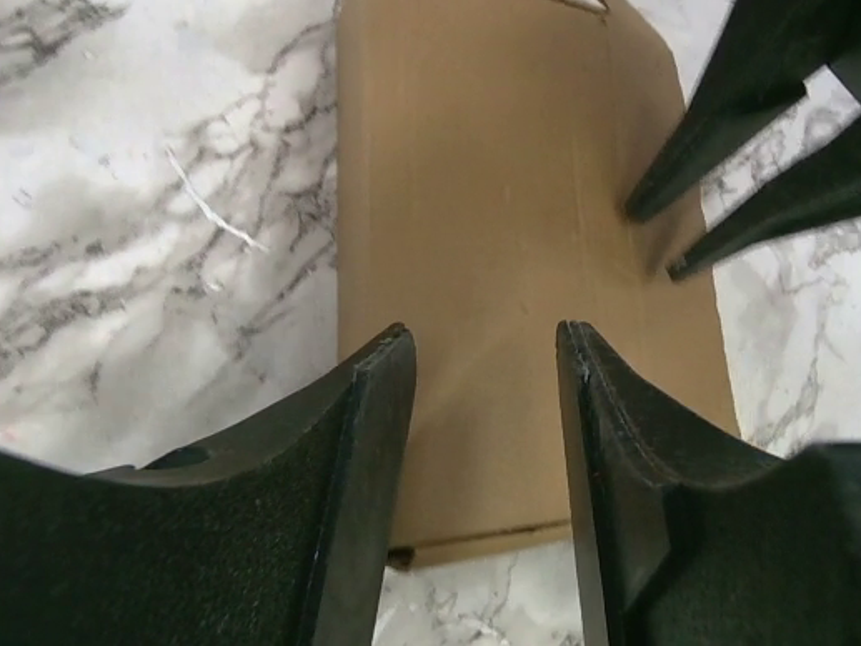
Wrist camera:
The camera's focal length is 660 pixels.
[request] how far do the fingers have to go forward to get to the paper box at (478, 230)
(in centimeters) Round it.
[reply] 5 cm
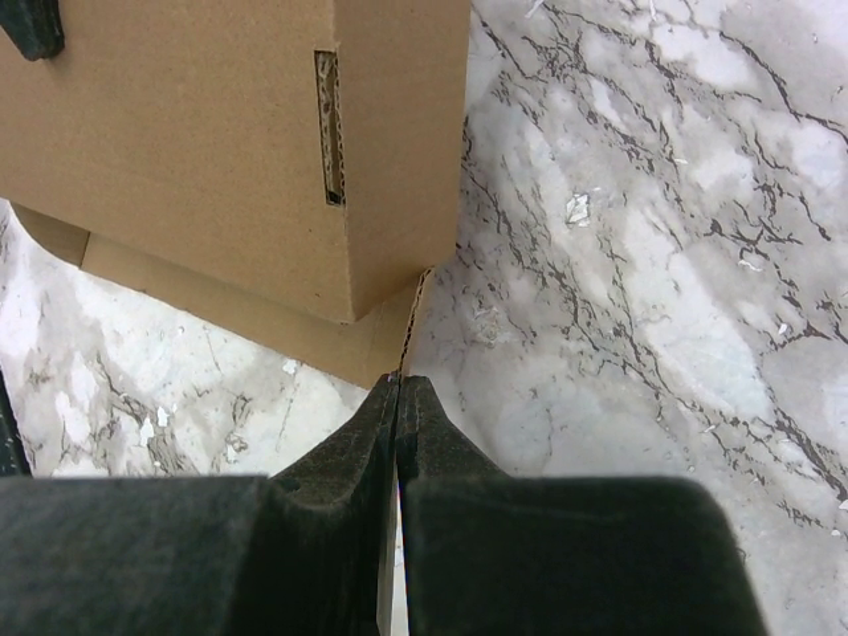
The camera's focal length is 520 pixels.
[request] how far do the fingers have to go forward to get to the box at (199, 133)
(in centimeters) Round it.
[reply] 3 cm
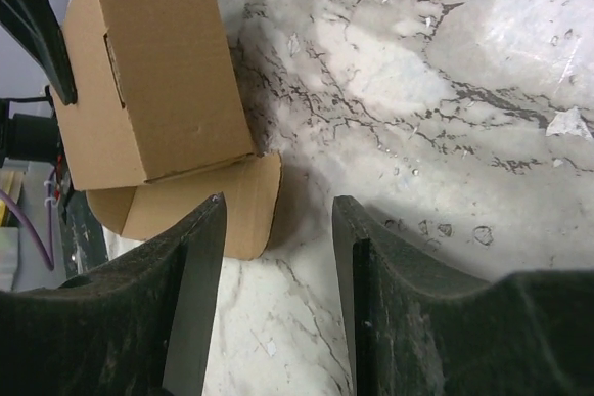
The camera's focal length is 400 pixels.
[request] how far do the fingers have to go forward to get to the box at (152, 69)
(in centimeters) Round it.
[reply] 5 cm
